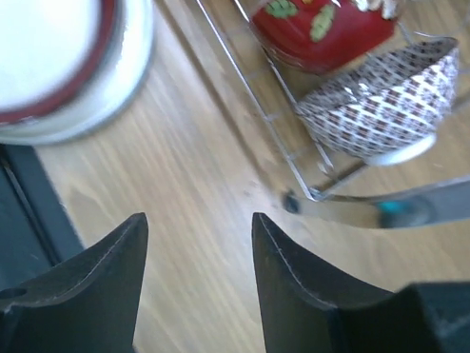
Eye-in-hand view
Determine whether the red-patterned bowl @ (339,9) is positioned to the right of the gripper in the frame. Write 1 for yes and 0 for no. 1
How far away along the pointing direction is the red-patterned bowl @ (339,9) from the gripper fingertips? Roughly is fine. 14 cm
